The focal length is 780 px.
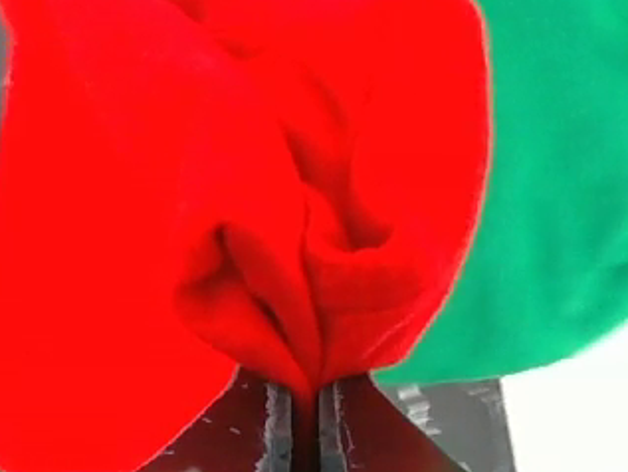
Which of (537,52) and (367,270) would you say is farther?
(537,52)

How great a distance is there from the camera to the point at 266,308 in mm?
117

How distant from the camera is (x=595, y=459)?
1.378ft

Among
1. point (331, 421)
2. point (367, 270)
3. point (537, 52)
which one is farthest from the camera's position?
point (537, 52)

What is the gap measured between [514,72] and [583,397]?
0.207m

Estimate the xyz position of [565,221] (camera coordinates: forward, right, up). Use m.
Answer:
(0.304, 0.099, 0.006)

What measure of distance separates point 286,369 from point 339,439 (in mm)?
24

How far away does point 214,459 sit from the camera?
0.084 metres

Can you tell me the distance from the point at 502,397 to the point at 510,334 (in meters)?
0.122

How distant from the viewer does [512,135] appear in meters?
0.295

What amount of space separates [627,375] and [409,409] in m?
0.116

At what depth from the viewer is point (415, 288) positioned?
118 millimetres

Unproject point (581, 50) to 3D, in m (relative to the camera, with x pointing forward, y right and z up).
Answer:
(0.305, 0.105, 0.073)

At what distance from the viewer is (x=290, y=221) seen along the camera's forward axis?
0.395 feet

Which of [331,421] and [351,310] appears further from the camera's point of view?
[351,310]

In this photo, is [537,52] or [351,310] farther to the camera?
[537,52]

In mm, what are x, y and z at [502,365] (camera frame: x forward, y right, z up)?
(295, 72, -49)

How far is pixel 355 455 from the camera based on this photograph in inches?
3.34

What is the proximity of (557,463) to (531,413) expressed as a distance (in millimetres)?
32

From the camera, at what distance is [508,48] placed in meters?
0.295

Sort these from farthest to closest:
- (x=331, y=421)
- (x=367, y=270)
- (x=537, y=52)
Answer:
(x=537, y=52) → (x=367, y=270) → (x=331, y=421)

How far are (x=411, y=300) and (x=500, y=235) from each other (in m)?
0.185

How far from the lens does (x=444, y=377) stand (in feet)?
0.959
